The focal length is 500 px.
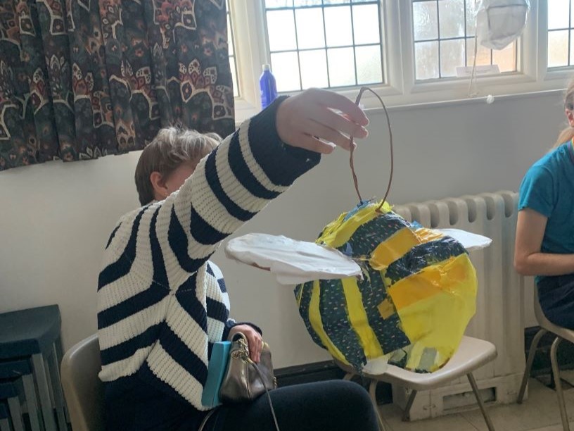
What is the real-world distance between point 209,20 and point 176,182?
0.82 metres

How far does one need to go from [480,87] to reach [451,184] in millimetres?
488

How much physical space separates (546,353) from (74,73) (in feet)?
7.20

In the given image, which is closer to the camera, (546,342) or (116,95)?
(116,95)

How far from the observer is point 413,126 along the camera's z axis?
1979 millimetres

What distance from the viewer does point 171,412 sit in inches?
38.7

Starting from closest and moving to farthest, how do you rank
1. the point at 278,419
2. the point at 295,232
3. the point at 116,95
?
the point at 278,419
the point at 116,95
the point at 295,232

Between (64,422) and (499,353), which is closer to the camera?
(64,422)

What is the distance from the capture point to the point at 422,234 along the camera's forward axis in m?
1.03

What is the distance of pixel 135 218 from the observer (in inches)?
36.9

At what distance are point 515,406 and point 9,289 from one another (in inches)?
77.7

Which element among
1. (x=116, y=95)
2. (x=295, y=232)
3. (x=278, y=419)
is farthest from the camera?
(x=295, y=232)

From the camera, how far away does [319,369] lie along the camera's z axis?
203 cm

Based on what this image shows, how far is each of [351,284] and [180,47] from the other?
1.06 meters

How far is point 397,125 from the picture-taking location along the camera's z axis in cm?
197

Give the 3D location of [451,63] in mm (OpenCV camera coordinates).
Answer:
(733, -679, 2246)

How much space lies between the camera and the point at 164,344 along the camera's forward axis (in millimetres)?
943

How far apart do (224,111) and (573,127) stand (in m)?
1.19

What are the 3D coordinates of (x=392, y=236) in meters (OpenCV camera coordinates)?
(0.21, 0.04, 1.02)

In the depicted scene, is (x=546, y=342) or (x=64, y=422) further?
(x=546, y=342)

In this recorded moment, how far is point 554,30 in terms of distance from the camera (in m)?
2.30

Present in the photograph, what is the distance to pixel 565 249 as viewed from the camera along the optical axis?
169cm

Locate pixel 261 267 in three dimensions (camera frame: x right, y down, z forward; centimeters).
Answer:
(-5, 10, 96)
